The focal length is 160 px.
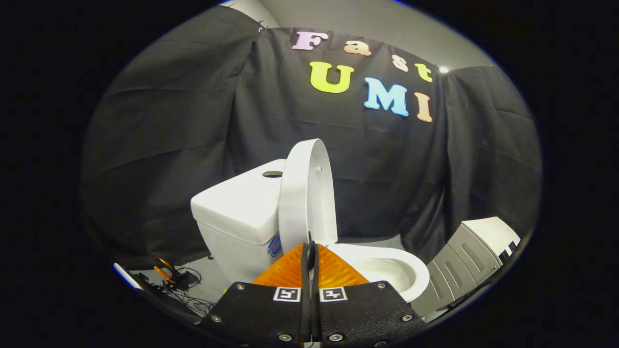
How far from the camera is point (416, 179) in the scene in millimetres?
1065

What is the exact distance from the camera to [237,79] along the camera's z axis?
31.78 inches

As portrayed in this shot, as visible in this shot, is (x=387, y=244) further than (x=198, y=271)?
Yes

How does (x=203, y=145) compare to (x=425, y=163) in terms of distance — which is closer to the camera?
(x=203, y=145)

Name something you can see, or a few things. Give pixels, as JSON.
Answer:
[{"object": "white oval plastic toilet lid", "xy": [307, 193]}, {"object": "white ceramic tank", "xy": [237, 208]}]

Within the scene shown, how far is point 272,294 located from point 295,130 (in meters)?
1.011

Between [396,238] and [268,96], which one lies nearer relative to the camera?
[268,96]

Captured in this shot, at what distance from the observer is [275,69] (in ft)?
2.750

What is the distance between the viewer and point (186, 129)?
0.606 meters

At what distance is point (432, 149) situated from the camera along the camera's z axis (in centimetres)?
99.9

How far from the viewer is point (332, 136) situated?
977 millimetres

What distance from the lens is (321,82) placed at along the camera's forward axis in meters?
0.895

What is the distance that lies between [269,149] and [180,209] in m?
0.706

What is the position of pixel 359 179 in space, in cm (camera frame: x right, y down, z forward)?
(30.3, -0.7, 103.7)

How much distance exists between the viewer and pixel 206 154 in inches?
30.40

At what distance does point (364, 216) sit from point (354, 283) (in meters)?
1.125

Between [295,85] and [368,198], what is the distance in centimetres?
103.3

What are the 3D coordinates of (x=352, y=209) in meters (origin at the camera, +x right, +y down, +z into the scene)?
(0.277, 0.234, 1.093)
